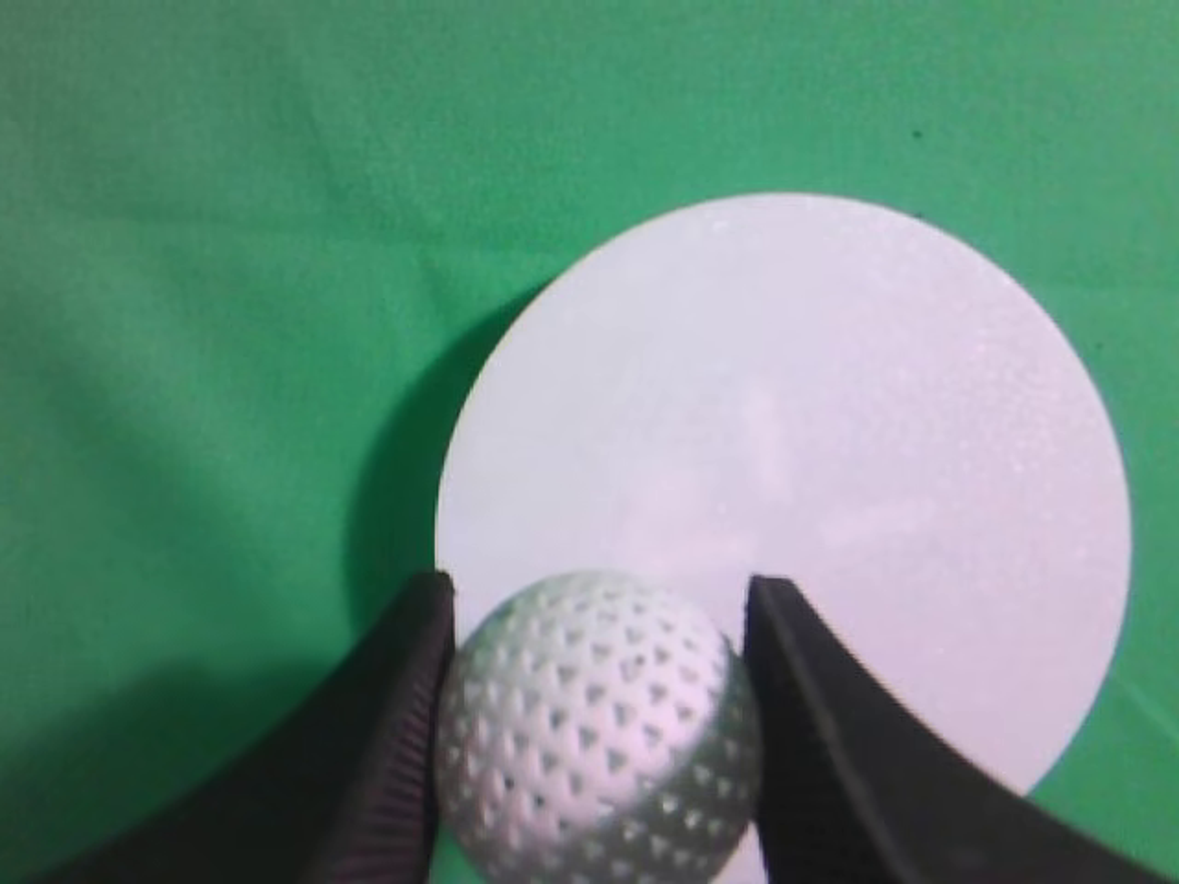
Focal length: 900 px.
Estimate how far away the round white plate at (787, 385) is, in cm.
15.7
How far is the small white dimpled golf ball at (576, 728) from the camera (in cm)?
9.8
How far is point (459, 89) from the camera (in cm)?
18.2
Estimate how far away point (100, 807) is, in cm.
18.1
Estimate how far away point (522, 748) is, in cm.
9.5
